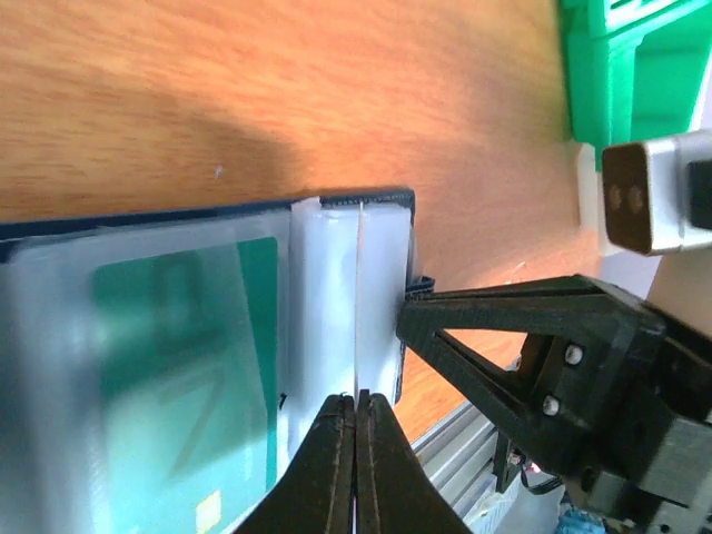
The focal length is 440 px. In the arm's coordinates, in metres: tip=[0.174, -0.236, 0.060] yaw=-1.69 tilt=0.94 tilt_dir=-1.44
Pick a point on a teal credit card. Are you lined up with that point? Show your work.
Teal credit card: pixel (186, 333)
Where the gripper would land if lowered straight down: (234, 361)
Gap right in the picture ≈ -0.014 m
Gap up in the picture ≈ 0.012 m
Picture right, in the arm's axes = (cos(yaw), sin(yaw)) = (cos(-1.69), sin(-1.69)) = (-0.119, -0.993)
Picture up, in the arm's axes = (-sin(yaw), cos(yaw)) = (0.993, -0.119)
Move = gap right × picture right + gap up × picture up = -0.014 × (-0.119, -0.993) + 0.012 × (0.993, -0.119) = (0.014, 0.012) m
New position = tip + move = (0.174, -0.236) + (0.014, 0.012) = (0.188, -0.224) m
Distance to move = √(0.014² + 0.012²) = 0.018 m
Lined up (within 0.02 m)? 0.018 < 0.02, so yes
